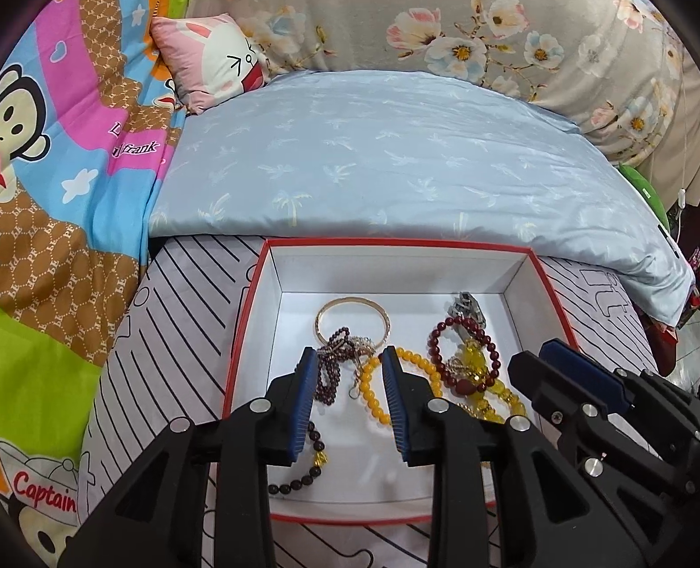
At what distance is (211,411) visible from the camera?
0.574ft

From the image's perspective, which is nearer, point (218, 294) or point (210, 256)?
point (218, 294)

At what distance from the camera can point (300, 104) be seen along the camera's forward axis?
1.678 ft

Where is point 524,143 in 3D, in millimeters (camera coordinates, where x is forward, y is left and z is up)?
(473, -399, 320)

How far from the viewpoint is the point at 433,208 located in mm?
278

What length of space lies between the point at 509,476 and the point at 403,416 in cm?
3.9

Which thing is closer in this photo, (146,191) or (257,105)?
(146,191)

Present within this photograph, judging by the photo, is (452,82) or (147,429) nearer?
(147,429)

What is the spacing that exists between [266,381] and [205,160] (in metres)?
0.342

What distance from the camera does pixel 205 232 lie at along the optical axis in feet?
0.907

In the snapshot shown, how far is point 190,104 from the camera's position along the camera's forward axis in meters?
0.508

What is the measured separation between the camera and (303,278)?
233mm

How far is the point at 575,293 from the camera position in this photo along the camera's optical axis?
250 millimetres

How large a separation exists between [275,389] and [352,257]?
0.141m

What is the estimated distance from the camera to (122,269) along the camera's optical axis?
24.0 centimetres

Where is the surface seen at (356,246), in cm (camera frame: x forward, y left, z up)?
(20.7, -0.5, 2.8)

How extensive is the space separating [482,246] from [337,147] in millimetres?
260

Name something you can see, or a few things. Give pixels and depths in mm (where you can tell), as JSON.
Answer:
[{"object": "red-rimmed white box", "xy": [393, 242], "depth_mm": 206}, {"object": "dark purple bead string", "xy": [330, 376]}, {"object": "pink rabbit pillow", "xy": [214, 59]}, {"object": "red bead bracelet", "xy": [464, 349]}, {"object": "pale blue quilt", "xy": [393, 162], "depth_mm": 339}, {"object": "gold bangle", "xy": [350, 318]}]
